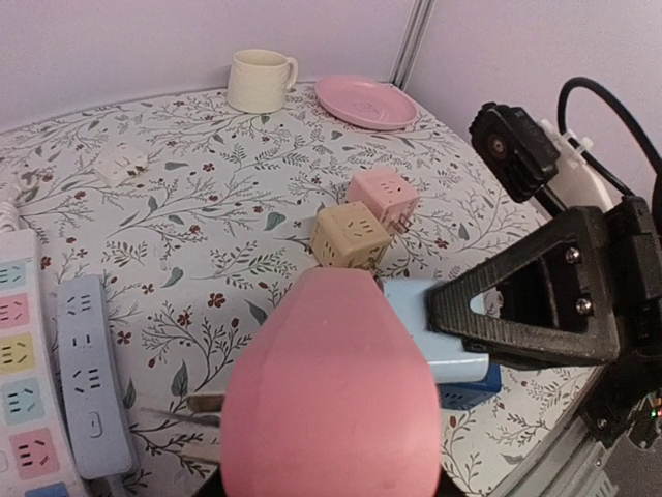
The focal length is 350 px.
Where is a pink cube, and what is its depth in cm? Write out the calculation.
Pixel: (385, 192)
Edges: (355, 173), (410, 215)
Size in pixels = √((410 − 355)² + (215 − 173)²) = 69 px
Real size ≈ 8.0 cm
Depth = focal length × real size ÷ size in pixels = 350 × 8.0 ÷ 69 = 40.6 cm
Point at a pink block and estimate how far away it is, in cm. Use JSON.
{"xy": [332, 414], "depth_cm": 4.4}
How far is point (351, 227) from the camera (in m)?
0.330
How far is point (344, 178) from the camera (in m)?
0.476
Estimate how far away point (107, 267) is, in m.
0.305
